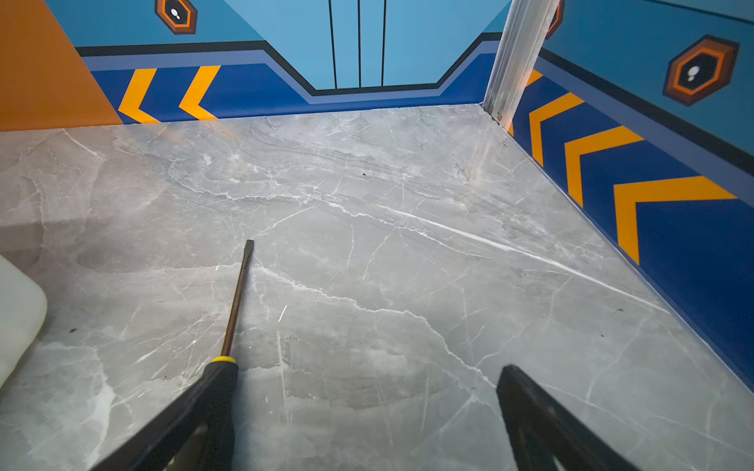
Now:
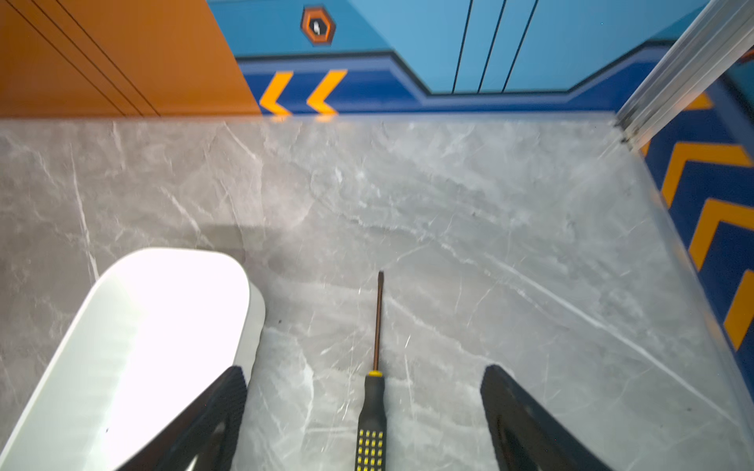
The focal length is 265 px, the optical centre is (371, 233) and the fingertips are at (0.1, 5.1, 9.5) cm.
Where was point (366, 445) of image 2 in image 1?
out of view
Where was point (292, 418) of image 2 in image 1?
out of view
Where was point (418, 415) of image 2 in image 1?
[295, 413]
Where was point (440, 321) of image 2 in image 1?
[327, 280]
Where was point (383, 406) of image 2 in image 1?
[233, 416]
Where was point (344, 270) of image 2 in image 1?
[199, 247]
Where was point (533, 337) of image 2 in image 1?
[443, 274]
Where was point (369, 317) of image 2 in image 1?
[227, 295]
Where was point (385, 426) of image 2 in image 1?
[233, 450]
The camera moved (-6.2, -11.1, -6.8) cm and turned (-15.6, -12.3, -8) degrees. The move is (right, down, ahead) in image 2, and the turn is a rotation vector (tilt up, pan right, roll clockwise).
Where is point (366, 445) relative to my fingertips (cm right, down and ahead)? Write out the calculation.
In image 1: out of view, so can't triangulate
Depth ≈ 22.1 cm
Right of the camera ≈ -0.4 cm
Down from the camera ≈ 16.6 cm
Offset = (right, down, depth) − fingertips = (-0.4, 16.6, 22.1) − (0.1, 5.1, 9.5) = (-0.5, 11.5, 12.6) cm
Between the fingers? no
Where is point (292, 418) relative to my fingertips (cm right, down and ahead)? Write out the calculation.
In image 1: out of view, so can't triangulate
Depth ≈ 25.2 cm
Right of the camera ≈ -7.5 cm
Down from the camera ≈ 16.5 cm
Offset = (right, down, depth) − fingertips = (-7.5, 16.5, 25.2) − (0.1, 5.1, 9.5) = (-7.6, 11.4, 15.7) cm
Between the fingers? no
